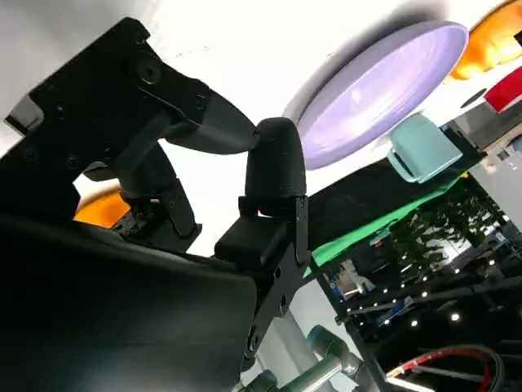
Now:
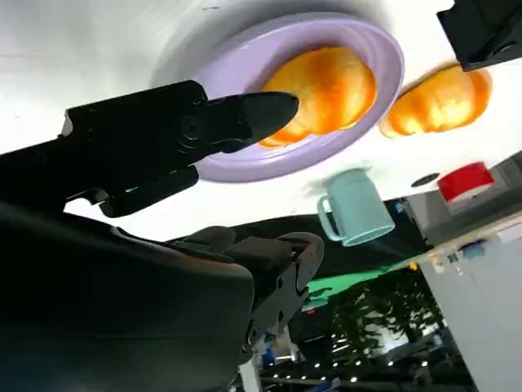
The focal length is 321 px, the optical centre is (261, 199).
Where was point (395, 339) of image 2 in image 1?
[458, 247]
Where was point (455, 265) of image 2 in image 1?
[507, 161]
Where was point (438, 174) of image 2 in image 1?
[485, 89]
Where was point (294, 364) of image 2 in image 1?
[363, 295]
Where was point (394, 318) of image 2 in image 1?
[452, 229]
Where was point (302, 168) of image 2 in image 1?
[380, 134]
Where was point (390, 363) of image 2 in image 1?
[456, 271]
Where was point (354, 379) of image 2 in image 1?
[425, 293]
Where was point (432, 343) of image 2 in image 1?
[495, 241]
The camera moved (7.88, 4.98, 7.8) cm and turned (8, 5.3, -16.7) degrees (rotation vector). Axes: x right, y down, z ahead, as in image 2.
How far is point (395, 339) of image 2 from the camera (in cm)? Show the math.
In image 1: (458, 247)
Lens distortion: small
With the camera's turn undone = (458, 247) rotated by (-8, -5.3, 16.7) degrees = (399, 341)
Shift in x = 399 - 395 = 4 px, too small to triangulate
Depth by eye ≈ 386.0 cm
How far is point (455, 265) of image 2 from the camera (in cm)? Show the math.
In image 1: (507, 161)
Lens distortion: small
With the camera's turn undone = (507, 161) rotated by (-8, -5.3, 16.7) degrees = (459, 270)
Shift in y = 270 - 265 = 5 px, too small to triangulate
Depth by eye ≈ 220.3 cm
